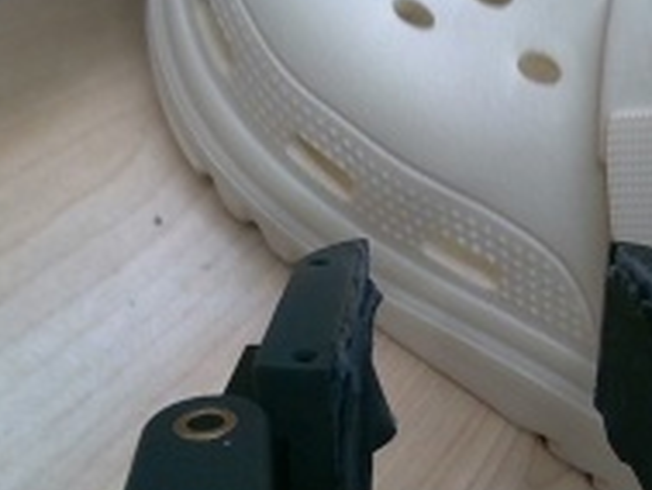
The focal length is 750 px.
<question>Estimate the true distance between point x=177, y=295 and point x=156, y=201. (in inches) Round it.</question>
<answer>Close to 1 inch.</answer>
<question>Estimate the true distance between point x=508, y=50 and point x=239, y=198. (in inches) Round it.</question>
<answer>Close to 3 inches.</answer>
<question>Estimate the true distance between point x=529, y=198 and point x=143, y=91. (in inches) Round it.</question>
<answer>Close to 4 inches.</answer>
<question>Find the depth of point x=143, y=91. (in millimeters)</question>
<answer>Its depth is about 203 millimeters.</answer>
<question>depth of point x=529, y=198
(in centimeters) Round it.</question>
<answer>Its depth is about 14 centimeters.</answer>
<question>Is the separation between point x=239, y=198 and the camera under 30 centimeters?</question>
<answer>yes</answer>
